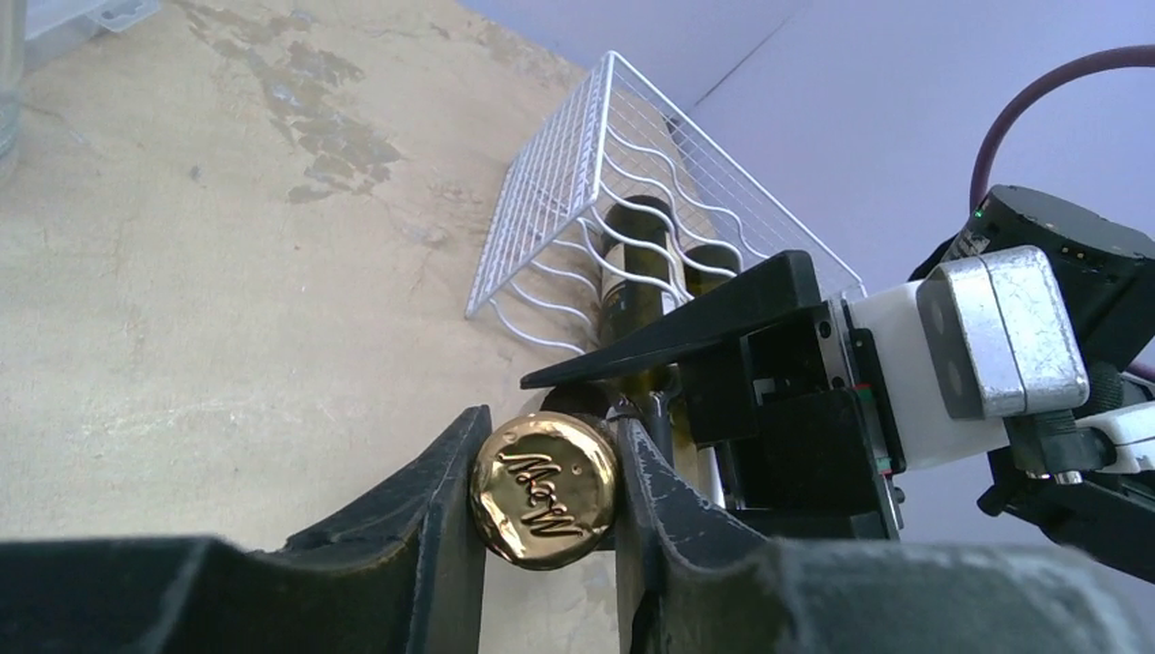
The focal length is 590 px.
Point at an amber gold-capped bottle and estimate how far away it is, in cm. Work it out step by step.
Position in the image: (542, 483)
Edges: (544, 412), (544, 568)
Span in the image = 568 − 412 = 156 px
Physical span ≈ 2.8 cm
Distance from the camera = focal length × physical span / span in the image = 590 × 2.8 / 156 = 10.6 cm
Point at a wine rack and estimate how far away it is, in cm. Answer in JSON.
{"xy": [587, 170], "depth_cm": 37.6}
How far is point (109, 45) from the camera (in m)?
0.35
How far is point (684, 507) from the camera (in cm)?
8.7
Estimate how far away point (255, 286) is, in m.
0.34
